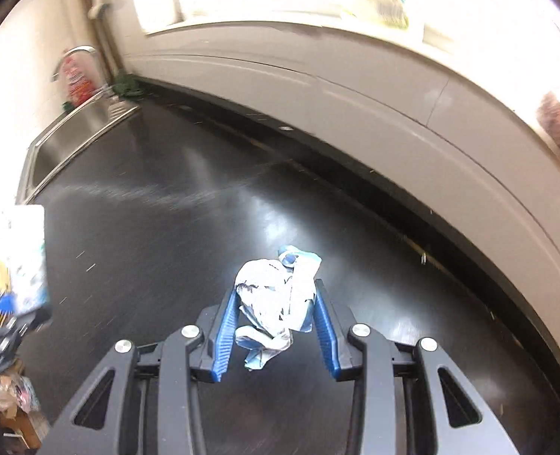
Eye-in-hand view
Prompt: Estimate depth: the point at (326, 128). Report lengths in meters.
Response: Approx. 0.225m.

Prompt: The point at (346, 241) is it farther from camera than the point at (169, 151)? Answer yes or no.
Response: No.

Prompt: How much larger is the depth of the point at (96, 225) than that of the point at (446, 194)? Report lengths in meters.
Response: Approx. 0.071m.

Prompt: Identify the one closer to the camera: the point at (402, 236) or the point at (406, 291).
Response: The point at (406, 291).

